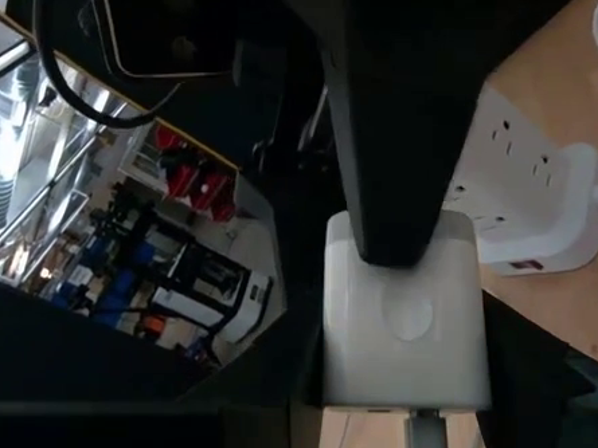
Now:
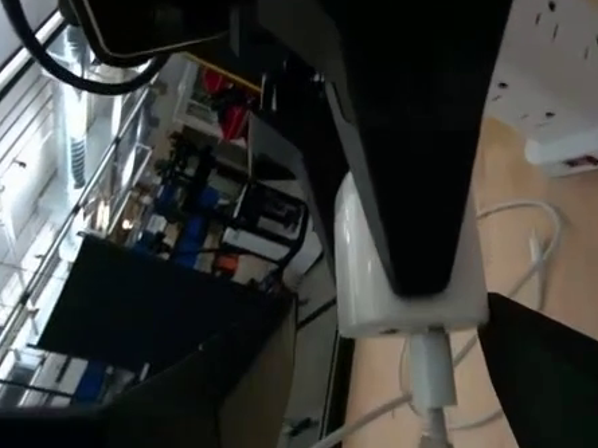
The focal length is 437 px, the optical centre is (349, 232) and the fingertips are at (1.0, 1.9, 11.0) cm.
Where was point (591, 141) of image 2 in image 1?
[536, 247]
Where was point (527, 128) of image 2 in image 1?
[480, 228]
